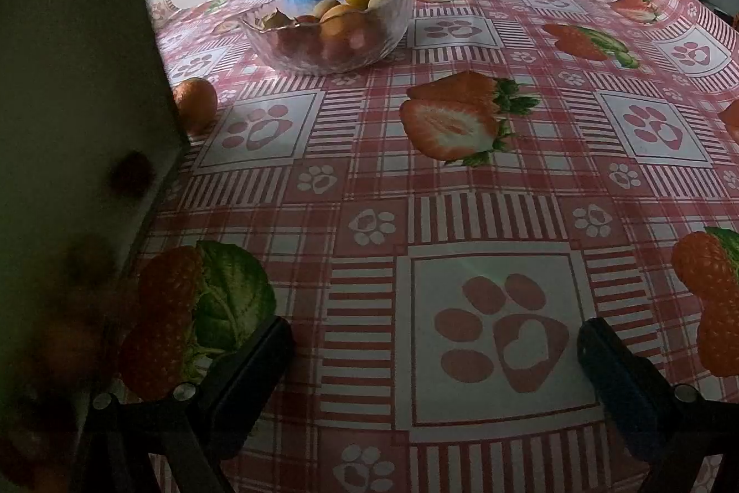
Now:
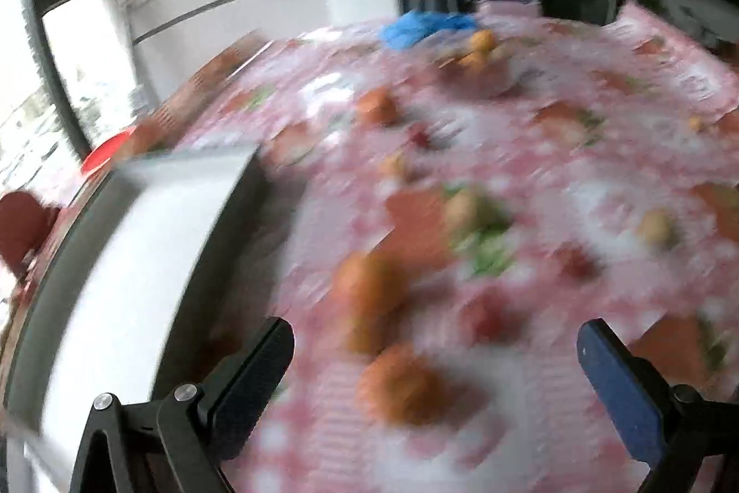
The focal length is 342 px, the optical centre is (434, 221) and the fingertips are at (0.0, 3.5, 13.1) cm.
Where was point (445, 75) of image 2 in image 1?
[286, 41]
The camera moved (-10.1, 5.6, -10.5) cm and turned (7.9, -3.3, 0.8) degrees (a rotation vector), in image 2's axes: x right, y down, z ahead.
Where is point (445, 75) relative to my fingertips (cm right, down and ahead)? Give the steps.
Same point in image 1: (286, 41)
Lens distortion: too large to triangulate
Depth by eye ≈ 32.3 cm
Right of the camera ≈ 1.2 cm
Down from the camera ≈ -14.7 cm
Offset = (right, down, depth) - fingertips = (1.2, -14.7, 32.3) - (0.0, 3.5, 13.1) = (1.2, -18.2, 19.2) cm
If I closed now, would that point be between the fingertips? no
